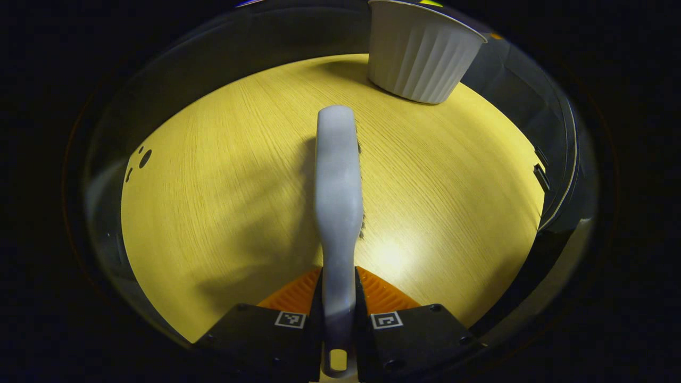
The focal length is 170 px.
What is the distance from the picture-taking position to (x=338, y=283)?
0.09 metres

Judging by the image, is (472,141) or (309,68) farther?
(309,68)

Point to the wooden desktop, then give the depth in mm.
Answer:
(223,175), 165 mm

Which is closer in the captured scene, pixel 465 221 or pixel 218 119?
pixel 465 221

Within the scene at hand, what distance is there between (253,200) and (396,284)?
169 mm

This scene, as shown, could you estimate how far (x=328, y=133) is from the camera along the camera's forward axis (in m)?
0.12

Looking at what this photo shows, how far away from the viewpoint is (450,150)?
0.629 ft

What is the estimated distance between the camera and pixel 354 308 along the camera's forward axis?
0.08 meters

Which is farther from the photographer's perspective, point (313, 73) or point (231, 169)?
point (313, 73)

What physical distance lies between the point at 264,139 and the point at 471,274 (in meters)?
0.31

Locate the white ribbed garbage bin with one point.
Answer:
[423,50]

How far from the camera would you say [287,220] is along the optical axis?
152mm

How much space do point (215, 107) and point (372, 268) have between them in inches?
14.78

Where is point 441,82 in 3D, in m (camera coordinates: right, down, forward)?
(0.159, -0.199, 0.173)

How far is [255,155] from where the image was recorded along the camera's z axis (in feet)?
0.58

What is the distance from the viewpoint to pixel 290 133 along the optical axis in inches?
7.47

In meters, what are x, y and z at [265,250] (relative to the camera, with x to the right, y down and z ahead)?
(-0.070, 0.059, 0.141)

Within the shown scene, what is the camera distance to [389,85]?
0.716 ft

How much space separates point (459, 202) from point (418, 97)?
0.20m
